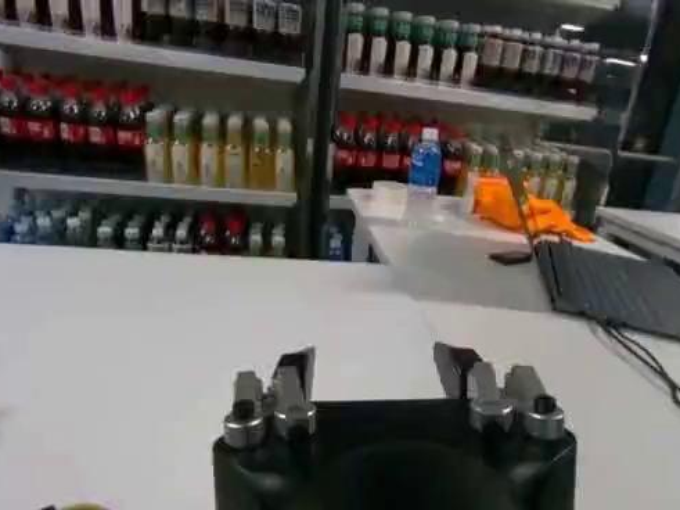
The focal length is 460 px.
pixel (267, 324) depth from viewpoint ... 0.52m
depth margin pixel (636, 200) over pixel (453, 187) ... 1.01m
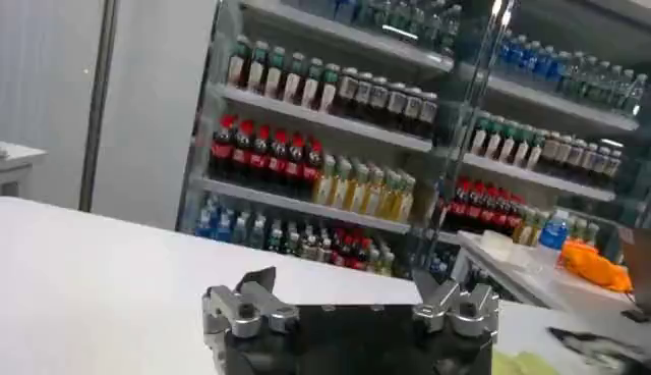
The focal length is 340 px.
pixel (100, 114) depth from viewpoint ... 1.75m
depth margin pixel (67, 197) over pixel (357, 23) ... 0.46m
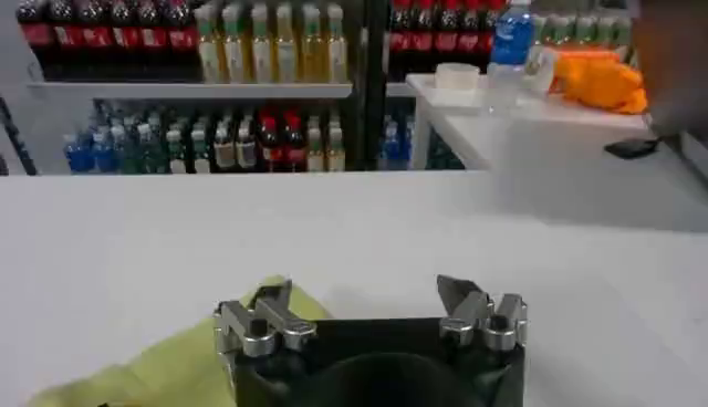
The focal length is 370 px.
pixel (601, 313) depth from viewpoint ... 0.27m
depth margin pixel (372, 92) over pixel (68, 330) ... 0.79m
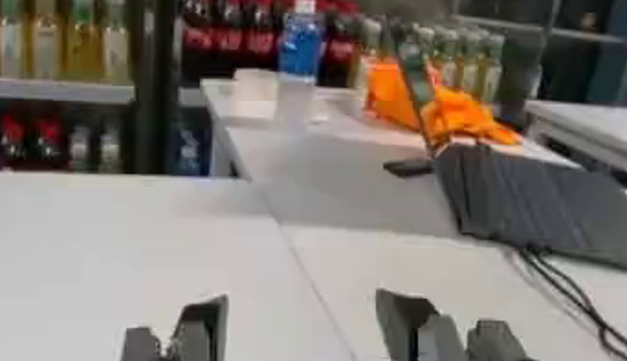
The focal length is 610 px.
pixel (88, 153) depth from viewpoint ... 1.40m
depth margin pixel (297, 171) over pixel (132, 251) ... 0.27m
